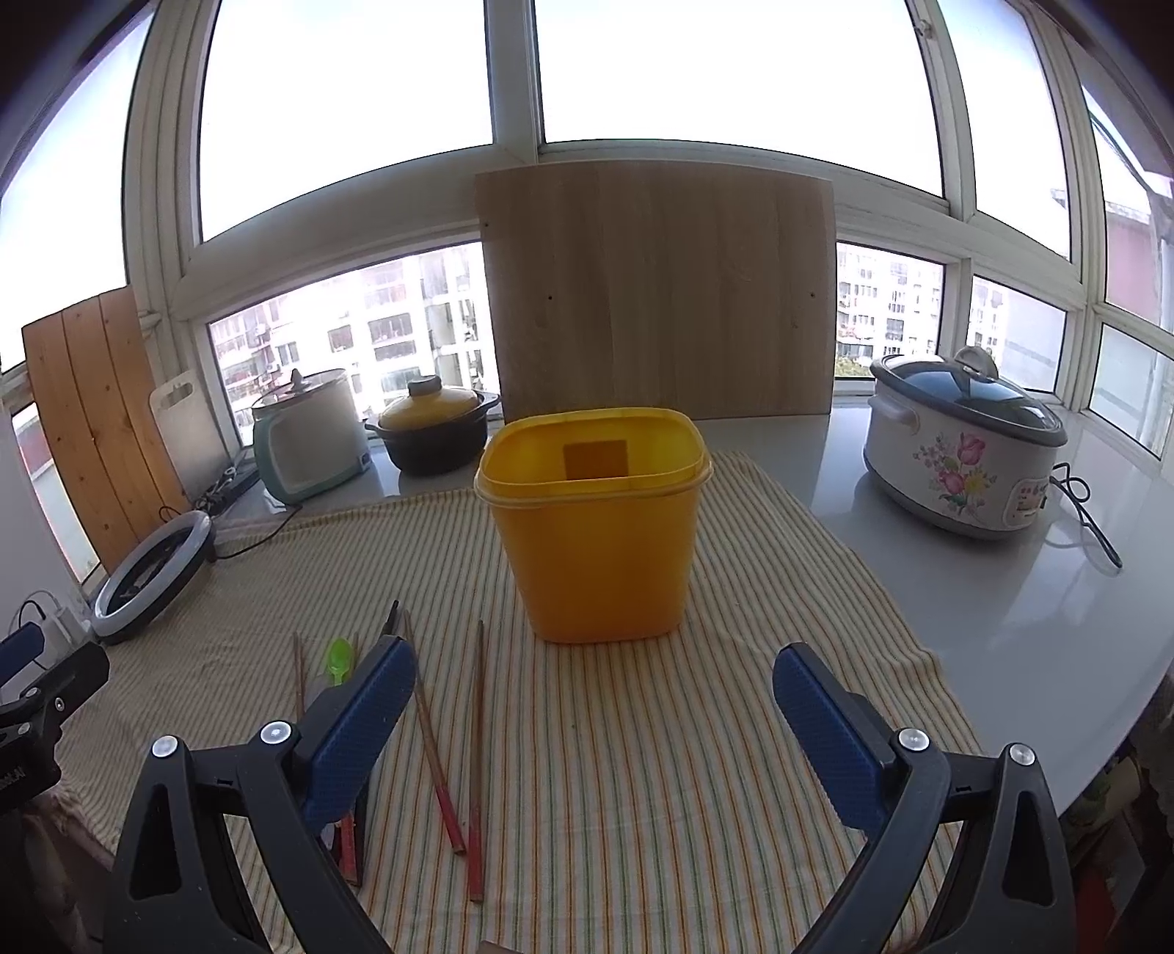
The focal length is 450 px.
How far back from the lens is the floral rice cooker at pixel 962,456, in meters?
0.332 m
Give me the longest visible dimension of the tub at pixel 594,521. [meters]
0.175 m
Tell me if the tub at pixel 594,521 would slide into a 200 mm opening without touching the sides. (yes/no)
Yes
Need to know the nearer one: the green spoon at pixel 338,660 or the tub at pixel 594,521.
The tub
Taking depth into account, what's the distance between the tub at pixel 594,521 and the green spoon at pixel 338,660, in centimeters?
24.2 cm
